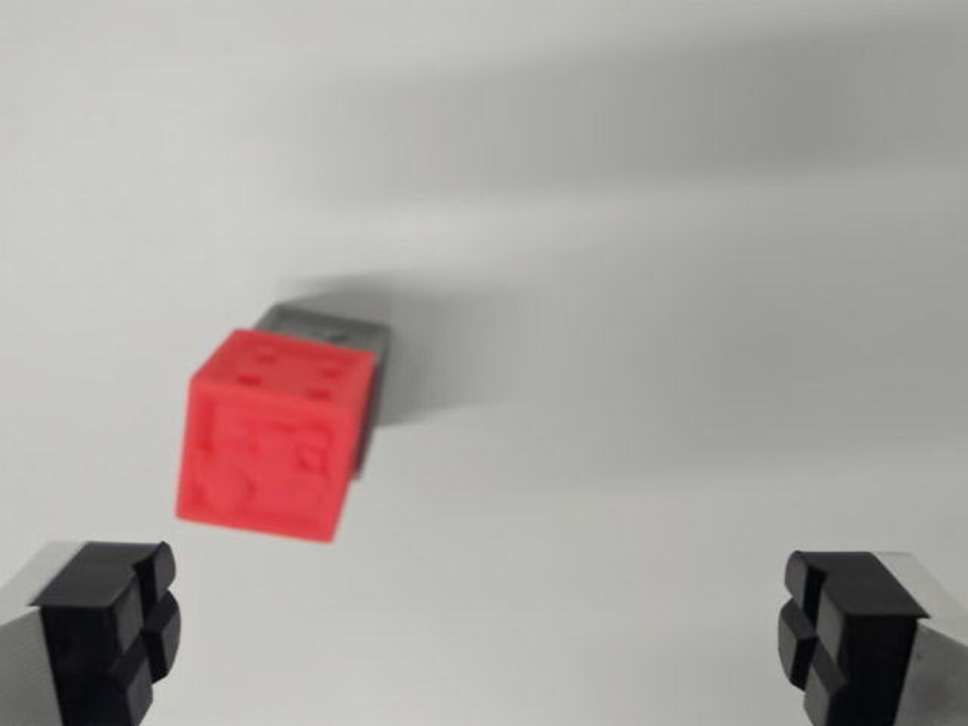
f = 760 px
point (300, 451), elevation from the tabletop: 10.5 cm.
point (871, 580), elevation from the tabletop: 26.3 cm.
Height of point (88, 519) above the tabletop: 0.0 cm.
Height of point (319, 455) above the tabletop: 10.6 cm.
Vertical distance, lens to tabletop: 34.5 cm.
